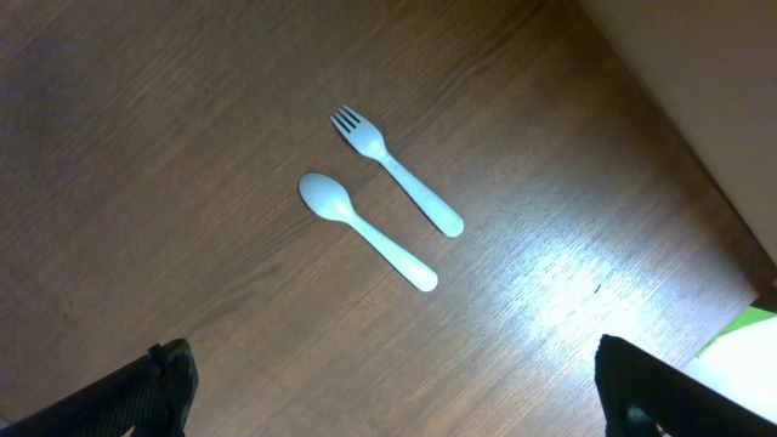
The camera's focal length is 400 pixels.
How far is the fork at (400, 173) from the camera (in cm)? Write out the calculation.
True size ≈ 15.9 cm
Edge pixels: (337, 110), (459, 232)
Size in the image = √((459 - 337)² + (232 - 110)²) = 173 px
Depth = focal length · true size / size in the image = 400 · 15.9 / 173 = 36.8 cm
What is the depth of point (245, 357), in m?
0.368
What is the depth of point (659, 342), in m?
0.419
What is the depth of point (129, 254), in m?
0.347
